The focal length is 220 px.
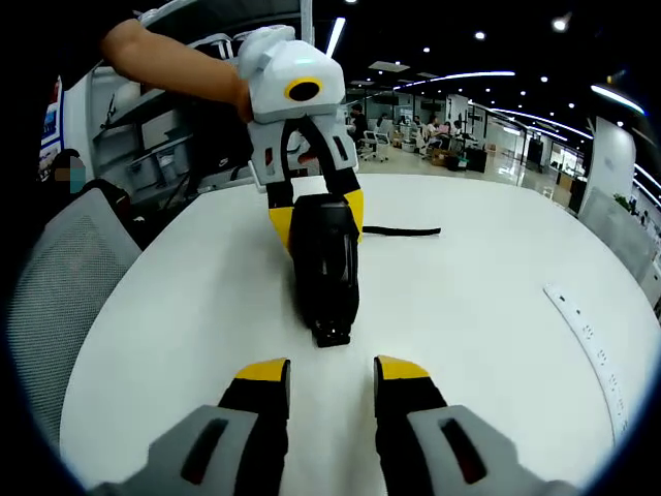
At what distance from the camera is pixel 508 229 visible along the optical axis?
29.4cm

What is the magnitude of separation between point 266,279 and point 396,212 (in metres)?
0.226

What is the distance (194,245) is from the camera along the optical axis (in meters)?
0.274

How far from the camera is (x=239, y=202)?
0.404m

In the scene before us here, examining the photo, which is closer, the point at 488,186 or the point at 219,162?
the point at 488,186

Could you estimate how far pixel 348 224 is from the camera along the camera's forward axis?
0.146 metres

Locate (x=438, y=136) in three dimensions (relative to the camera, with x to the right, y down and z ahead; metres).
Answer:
(2.225, -2.517, 3.786)

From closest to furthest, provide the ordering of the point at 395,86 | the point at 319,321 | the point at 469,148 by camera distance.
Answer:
the point at 319,321, the point at 469,148, the point at 395,86

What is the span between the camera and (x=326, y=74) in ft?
0.393

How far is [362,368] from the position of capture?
0.449ft

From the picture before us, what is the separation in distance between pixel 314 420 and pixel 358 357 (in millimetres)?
56

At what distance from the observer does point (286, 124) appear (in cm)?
17.0

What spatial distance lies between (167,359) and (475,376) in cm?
24.7

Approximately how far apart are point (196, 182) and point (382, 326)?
1082 millimetres

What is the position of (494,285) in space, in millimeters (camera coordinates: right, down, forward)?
(176, 34, 192)

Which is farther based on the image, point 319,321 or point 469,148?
point 469,148

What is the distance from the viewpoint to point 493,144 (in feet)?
12.163
